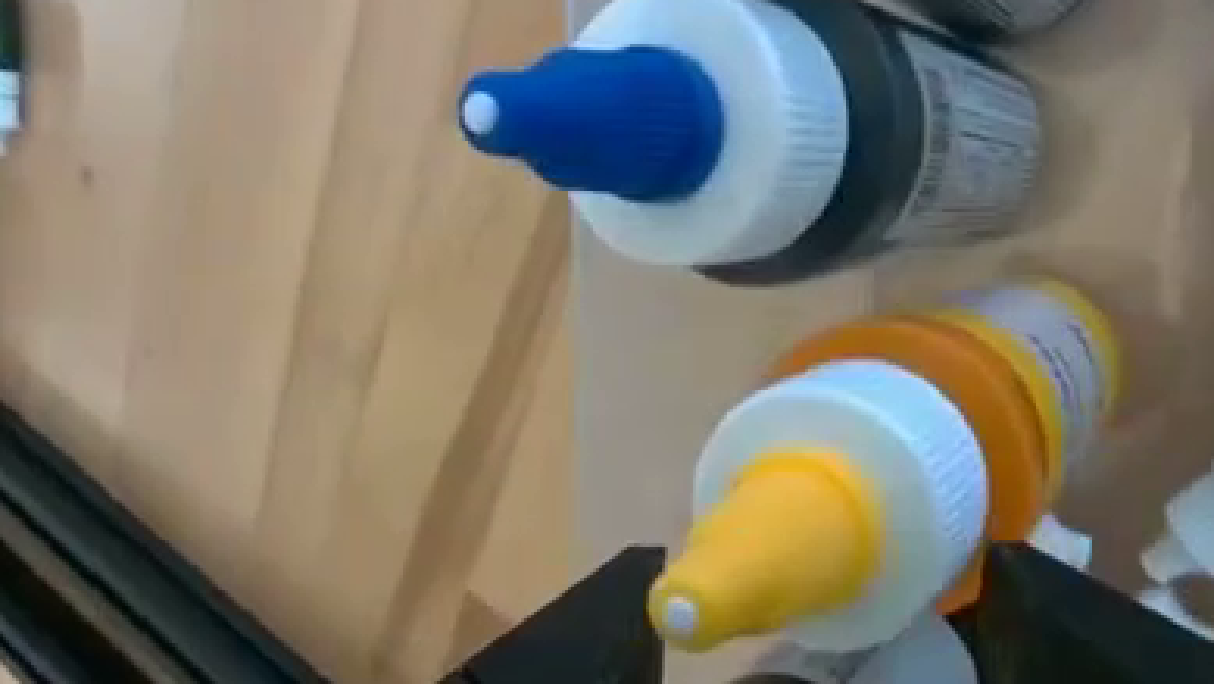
Judging by the image, how wide do you think the yellow cap at pixel (778, 557) is in cm? Return JSON.
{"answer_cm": 1.5}
